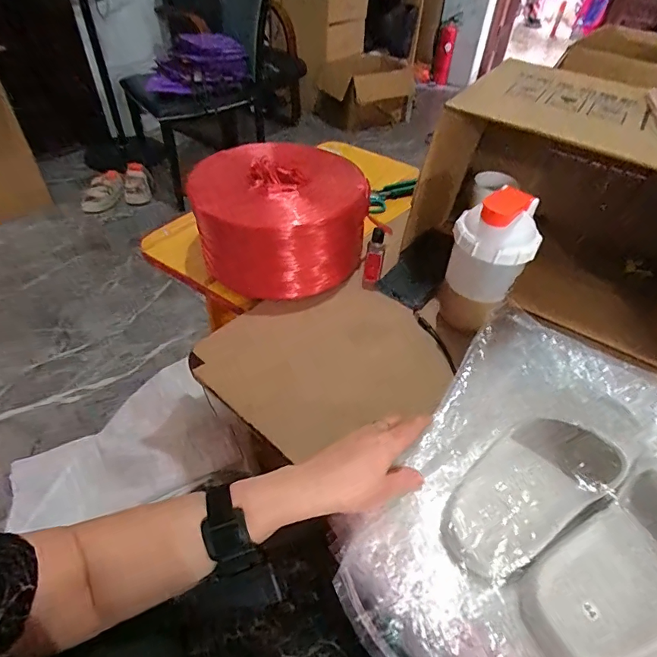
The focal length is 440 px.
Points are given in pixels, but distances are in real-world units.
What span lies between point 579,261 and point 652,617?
587 mm

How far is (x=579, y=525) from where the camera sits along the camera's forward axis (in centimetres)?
39.9

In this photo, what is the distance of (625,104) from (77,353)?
61.25 inches

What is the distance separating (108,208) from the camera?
2.04 m

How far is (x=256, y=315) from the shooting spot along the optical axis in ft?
2.06

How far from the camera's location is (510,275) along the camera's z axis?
0.55 meters

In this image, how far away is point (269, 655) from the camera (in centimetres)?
42.2

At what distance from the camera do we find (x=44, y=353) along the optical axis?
4.844 ft

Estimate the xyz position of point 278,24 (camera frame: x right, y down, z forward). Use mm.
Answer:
(-271, -1657, 2374)

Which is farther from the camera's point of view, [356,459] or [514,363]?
[514,363]

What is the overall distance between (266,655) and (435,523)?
0.680 feet

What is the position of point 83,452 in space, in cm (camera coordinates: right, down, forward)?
(-59.7, 30.3, 106.2)

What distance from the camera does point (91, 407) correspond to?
130.4 cm

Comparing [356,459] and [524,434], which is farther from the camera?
[524,434]

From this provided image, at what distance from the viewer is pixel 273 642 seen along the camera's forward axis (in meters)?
0.43

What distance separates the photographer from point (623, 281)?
748 mm

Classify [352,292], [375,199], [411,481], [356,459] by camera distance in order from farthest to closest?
[375,199], [352,292], [411,481], [356,459]

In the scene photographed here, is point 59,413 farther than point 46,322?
No

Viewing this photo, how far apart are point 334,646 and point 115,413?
3.241 feet

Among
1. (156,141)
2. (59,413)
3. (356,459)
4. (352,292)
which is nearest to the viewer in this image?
(356,459)

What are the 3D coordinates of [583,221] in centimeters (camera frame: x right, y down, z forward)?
(45.1, -19.0, 77.1)

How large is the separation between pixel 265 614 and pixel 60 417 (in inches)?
43.41

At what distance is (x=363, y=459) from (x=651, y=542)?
260mm
